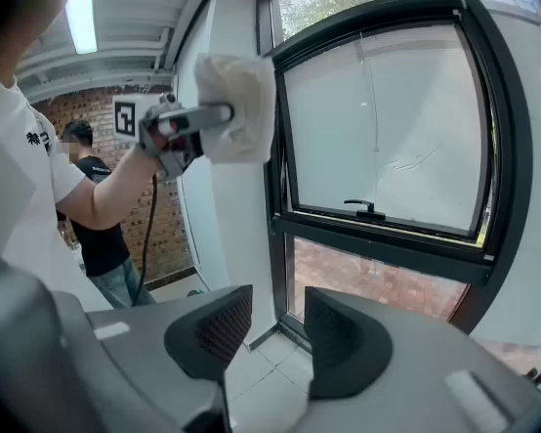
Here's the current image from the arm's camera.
Q: Would you say the surface at (352,103) is behind the surface at (248,273), depth-wise, from the camera's view?
1) Yes 2) No
A: 2
Q: Give the depth of the surface at (312,220) relative to the camera.
1) 1102 millimeters 2) 262 millimeters 3) 537 millimeters 4) 2263 millimeters
A: 3
Q: Work out whether the surface at (265,266) or the surface at (355,201) is the more distant one.
1) the surface at (265,266) 2) the surface at (355,201)
A: 1
